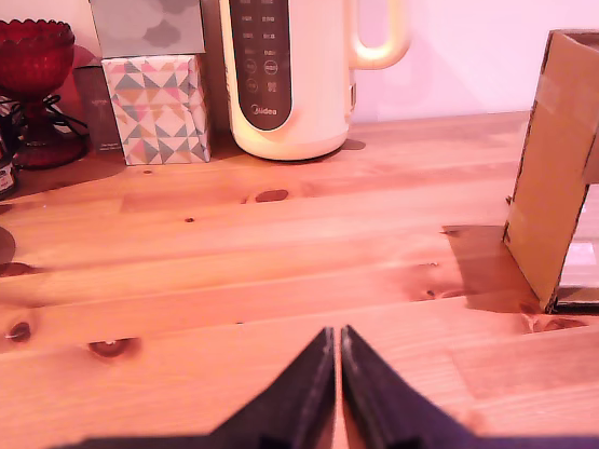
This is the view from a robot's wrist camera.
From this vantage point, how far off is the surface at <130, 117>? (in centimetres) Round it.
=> About 55 cm
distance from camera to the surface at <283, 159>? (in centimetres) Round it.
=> About 56 cm
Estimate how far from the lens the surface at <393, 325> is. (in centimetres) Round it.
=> About 33 cm
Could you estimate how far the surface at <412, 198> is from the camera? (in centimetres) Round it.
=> About 48 cm
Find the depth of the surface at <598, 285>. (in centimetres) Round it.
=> About 35 cm
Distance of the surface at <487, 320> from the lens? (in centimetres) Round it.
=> About 33 cm
